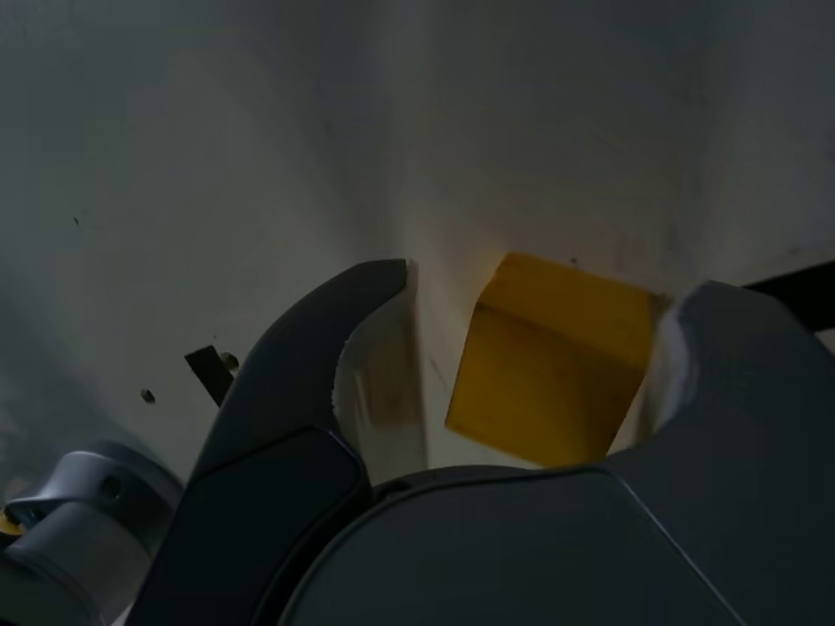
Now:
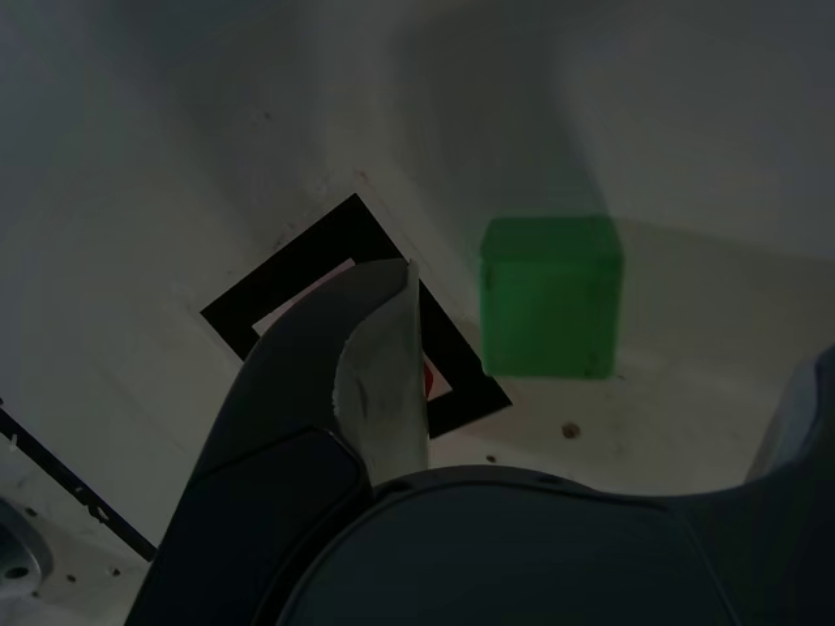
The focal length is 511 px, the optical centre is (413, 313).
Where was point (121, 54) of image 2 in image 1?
out of view
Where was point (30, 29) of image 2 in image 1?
out of view
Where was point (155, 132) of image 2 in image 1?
out of view
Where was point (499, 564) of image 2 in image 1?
on the gripper
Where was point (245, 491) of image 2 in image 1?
on the gripper
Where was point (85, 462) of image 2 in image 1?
hidden
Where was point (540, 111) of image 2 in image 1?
out of view
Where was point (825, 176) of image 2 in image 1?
out of view
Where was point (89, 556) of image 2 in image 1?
hidden
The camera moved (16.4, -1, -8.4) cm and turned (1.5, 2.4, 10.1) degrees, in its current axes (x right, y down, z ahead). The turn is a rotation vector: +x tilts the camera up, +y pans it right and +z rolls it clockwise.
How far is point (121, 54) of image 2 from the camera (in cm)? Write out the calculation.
In image 1: out of view, so can't triangulate
Estimated depth ≈ 18.2 cm
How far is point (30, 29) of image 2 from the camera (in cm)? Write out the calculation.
In image 1: out of view, so can't triangulate
Estimated depth ≈ 18.6 cm
